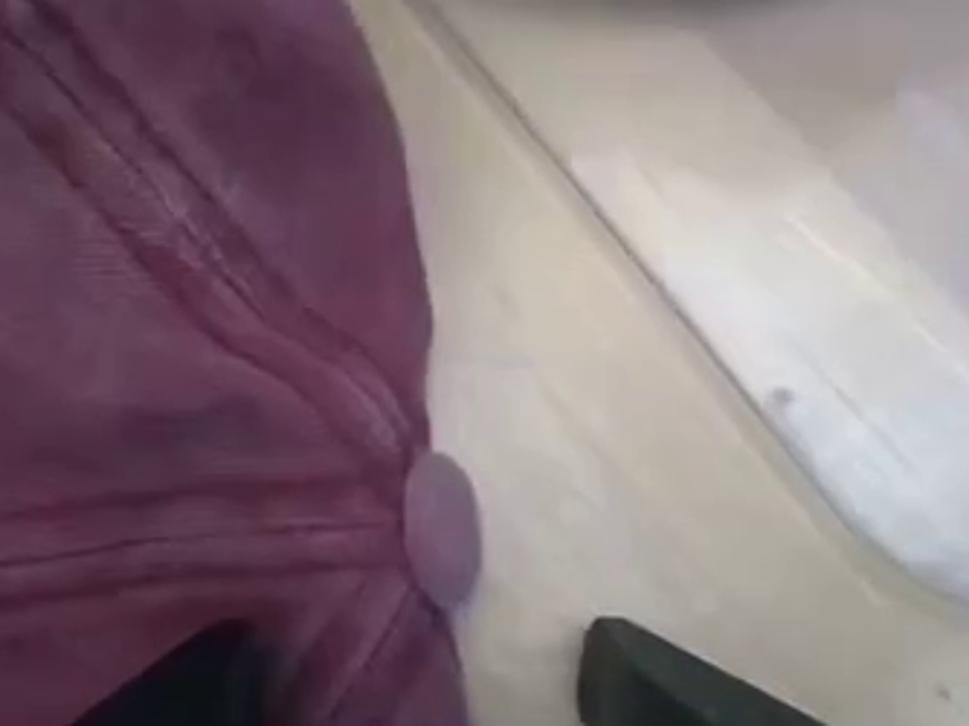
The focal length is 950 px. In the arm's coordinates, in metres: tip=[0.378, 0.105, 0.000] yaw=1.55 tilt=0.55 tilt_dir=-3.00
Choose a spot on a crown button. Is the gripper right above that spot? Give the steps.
Crown button: pixel (442, 527)
Spot straight below the gripper: (443, 665)
Gap right in the picture ≈ 0.000 m
Gap up in the picture ≈ 0.016 m
Picture right, in the arm's axes = (cos(yaw), sin(yaw)) = (cos(1.55), sin(1.55)) = (0.021, 1.000)
Picture up, in the arm's axes = (-sin(yaw), cos(yaw)) = (-1.000, 0.021)
Move = gap right * picture right + gap up * picture up = 0.000 * (0.021, 1.000) + 0.016 * (-1.000, 0.021) = (-0.016, 0.000) m
New position = tip + move = (0.378, 0.105) + (-0.016, 0.000) = (0.362, 0.105) m
Distance to move = sqrt((-0.016)^2 + 0.000^2) = 0.016 m
Lined up (within 0.02 m)? 0.016 < 0.02, so yes
